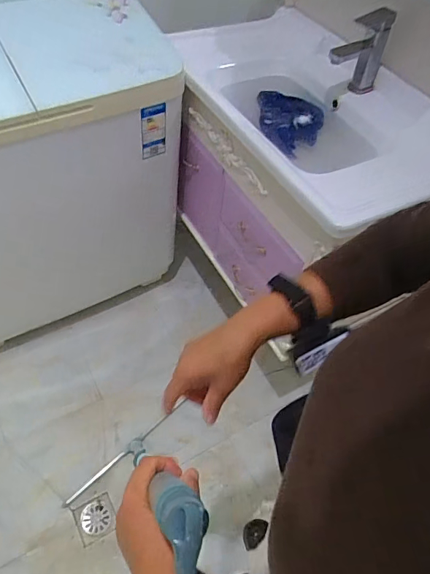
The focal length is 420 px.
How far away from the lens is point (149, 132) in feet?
3.225

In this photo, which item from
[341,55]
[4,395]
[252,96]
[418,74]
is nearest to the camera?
[341,55]

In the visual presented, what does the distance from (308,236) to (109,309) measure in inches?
35.05

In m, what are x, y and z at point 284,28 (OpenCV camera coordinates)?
(0.180, -0.670, 1.089)

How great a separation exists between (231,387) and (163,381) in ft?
3.284

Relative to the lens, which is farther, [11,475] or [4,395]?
[4,395]

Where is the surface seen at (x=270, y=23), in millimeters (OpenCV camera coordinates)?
(148, -704, 1118)

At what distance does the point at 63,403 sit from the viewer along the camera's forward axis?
52.67 inches

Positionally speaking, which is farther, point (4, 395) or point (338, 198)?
point (4, 395)

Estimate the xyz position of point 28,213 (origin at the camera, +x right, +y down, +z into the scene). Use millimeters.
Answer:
(-469, -185, 1051)

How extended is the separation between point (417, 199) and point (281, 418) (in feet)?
1.750

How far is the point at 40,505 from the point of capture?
1.150 meters

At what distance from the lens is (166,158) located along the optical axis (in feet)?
3.563

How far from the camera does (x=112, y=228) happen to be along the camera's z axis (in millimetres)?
1222

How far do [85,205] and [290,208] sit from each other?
1.831 ft

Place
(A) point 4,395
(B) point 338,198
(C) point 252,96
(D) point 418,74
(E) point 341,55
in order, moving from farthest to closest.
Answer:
1. (A) point 4,395
2. (D) point 418,74
3. (C) point 252,96
4. (E) point 341,55
5. (B) point 338,198

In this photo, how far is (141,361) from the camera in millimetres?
1433

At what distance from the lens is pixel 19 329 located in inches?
53.37

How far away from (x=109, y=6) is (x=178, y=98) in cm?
28.1

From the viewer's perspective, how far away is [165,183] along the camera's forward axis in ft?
3.862

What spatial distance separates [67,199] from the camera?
105.7 cm

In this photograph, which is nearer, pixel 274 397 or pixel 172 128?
pixel 172 128

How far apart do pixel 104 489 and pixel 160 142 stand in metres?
0.956
